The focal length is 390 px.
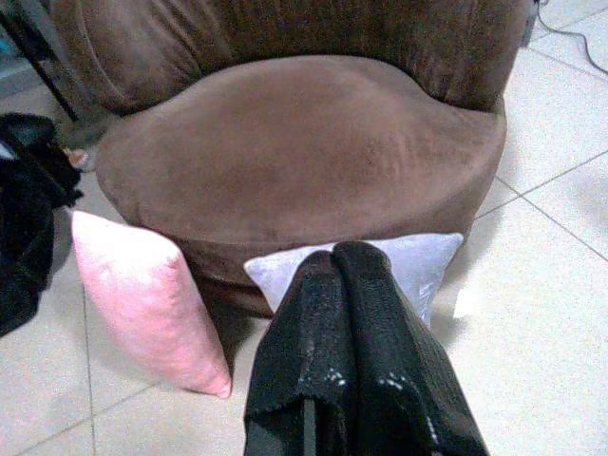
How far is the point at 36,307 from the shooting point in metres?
1.039

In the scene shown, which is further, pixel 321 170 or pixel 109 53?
pixel 109 53

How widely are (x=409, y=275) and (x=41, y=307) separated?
1.018 meters

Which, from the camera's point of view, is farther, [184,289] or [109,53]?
[109,53]

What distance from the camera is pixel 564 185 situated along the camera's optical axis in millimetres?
997

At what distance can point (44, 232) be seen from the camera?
3.632ft

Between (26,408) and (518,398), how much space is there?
1023mm

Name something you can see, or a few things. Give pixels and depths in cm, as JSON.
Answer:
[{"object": "brown sofa", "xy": [295, 153], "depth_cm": 62.4}, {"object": "pink pillow", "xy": [147, 299], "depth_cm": 59.8}]

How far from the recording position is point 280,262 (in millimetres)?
512

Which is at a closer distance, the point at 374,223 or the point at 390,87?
the point at 374,223

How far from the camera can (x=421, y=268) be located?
0.495m

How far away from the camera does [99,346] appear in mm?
934

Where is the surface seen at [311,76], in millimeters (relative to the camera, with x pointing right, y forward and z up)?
(7, 791, 307)

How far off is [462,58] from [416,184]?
22.2cm

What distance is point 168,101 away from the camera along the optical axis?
33.69 inches

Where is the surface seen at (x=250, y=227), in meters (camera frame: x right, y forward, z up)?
(-0.086, 0.588, 0.001)

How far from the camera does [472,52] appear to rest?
1.975 feet

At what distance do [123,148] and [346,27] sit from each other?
1.703ft
